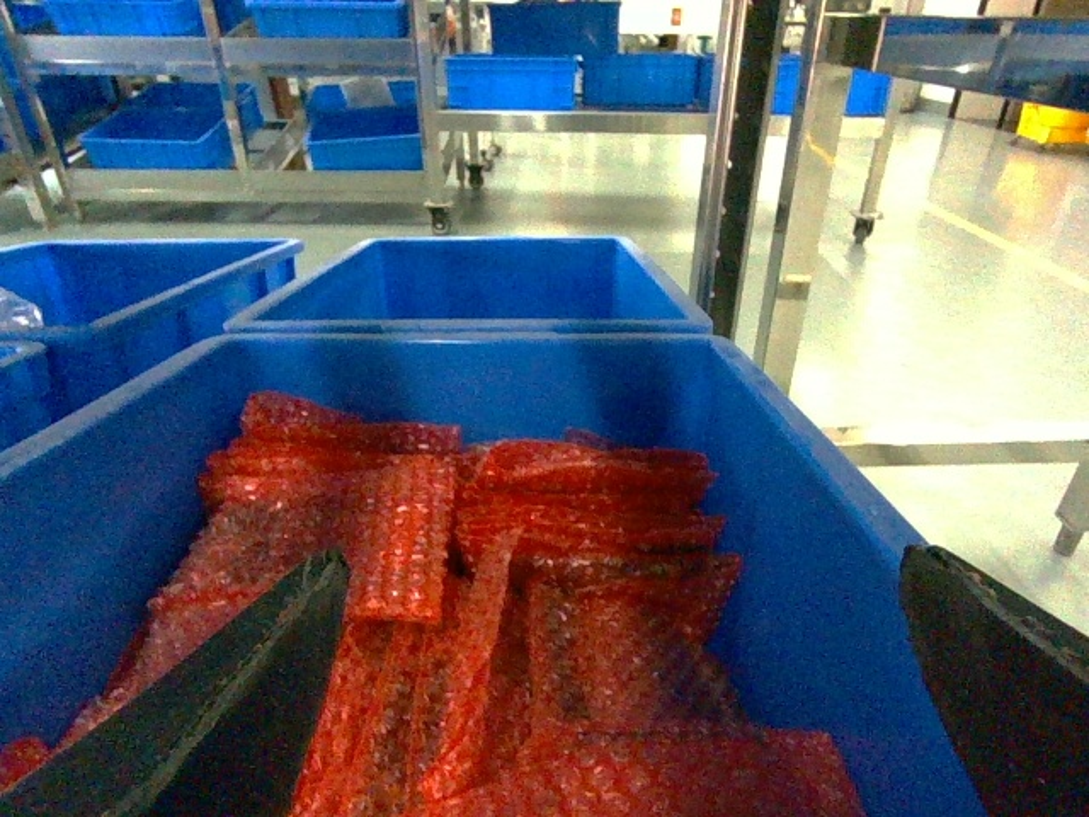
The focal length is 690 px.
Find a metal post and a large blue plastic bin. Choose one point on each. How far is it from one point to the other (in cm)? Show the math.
Metal post: pixel (742, 77), depth ≈ 65.0 cm
Large blue plastic bin: pixel (693, 392), depth ≈ 46.5 cm
Gap across the image ≈ 31.9 cm
Depth gap = 65.0 − 46.5 = 18.5 cm
Distance = √(gap across the image² + depth gap²) = √(31.9² + 18.5²) = 36.9 cm
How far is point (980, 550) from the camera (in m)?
1.038
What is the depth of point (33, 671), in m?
0.268
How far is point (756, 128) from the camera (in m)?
0.674
